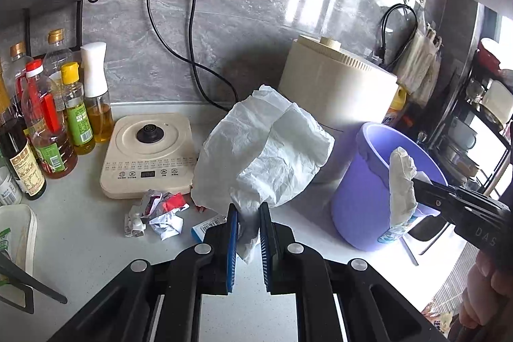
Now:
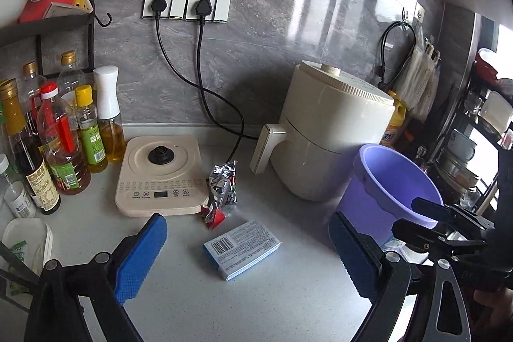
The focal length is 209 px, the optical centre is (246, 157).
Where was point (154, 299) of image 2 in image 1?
hidden
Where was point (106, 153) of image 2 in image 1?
[93, 133]
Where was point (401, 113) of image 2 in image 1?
[401, 97]
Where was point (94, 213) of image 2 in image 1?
[79, 196]
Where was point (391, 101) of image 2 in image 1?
[394, 78]
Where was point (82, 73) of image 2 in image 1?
[69, 51]
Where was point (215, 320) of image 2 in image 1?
[205, 312]
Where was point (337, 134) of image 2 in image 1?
[337, 110]
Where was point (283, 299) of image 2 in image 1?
hidden
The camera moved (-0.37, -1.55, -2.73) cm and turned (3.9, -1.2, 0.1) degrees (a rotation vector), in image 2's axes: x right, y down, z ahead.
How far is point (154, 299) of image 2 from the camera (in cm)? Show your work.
Match in image 1: hidden, so can't triangulate
Depth by eye ≈ 21.5 cm
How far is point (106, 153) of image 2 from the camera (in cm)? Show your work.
Match in image 1: (93, 133)
Lens distortion: too large to triangulate
Depth by eye ≈ 39.0 cm
